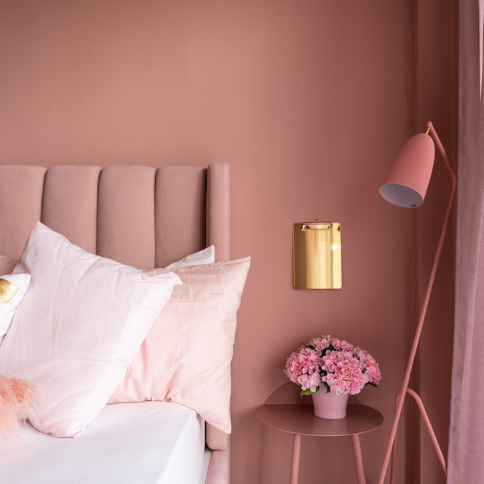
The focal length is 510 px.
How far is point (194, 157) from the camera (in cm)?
191.9
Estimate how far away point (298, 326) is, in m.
1.90
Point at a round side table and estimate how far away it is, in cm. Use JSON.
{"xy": [308, 423], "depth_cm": 162.2}
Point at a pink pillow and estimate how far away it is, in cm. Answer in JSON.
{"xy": [78, 329], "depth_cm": 123.8}
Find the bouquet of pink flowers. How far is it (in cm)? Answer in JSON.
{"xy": [332, 367], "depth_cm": 162.3}
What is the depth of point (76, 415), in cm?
114.4
